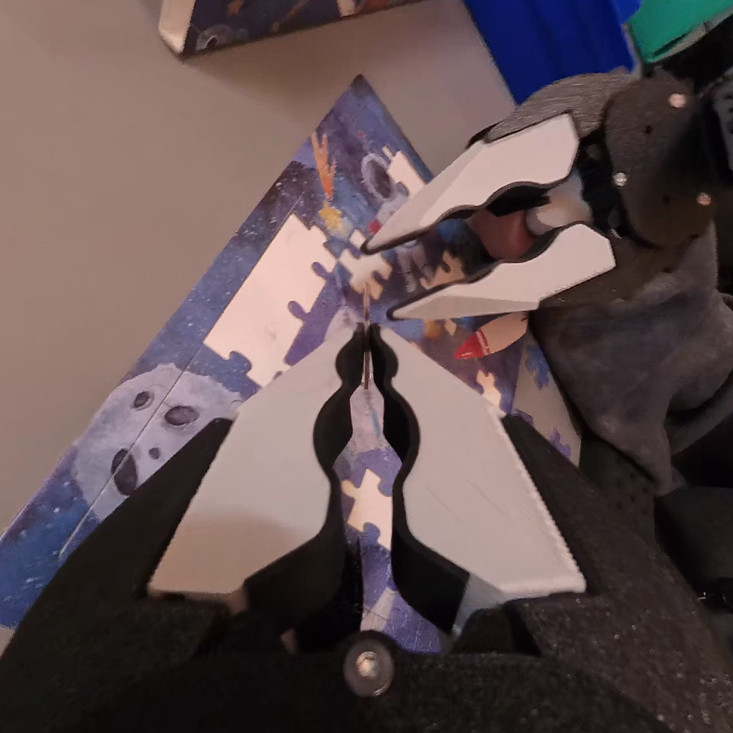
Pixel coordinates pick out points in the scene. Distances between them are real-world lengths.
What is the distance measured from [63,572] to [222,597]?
0.079 ft

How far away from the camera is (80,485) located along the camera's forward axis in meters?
0.133

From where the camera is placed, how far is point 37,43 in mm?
151

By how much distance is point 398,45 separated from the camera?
12.48 inches

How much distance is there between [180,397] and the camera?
0.521ft

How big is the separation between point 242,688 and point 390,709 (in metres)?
0.016

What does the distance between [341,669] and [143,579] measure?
3.2 cm

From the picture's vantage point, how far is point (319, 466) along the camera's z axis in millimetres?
84

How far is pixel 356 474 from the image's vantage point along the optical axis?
208 millimetres

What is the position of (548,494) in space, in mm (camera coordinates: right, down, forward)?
(32, 22, 77)

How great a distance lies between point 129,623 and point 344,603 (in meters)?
0.145

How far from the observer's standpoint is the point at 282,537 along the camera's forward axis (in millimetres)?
71

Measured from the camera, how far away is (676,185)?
20.0cm

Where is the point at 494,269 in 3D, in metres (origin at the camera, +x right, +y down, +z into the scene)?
(0.054, -0.040, 0.191)

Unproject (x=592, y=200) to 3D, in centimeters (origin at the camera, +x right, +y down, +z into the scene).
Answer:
(10.5, -7.6, 21.0)

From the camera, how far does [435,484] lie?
80 millimetres

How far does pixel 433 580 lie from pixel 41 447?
11.8cm
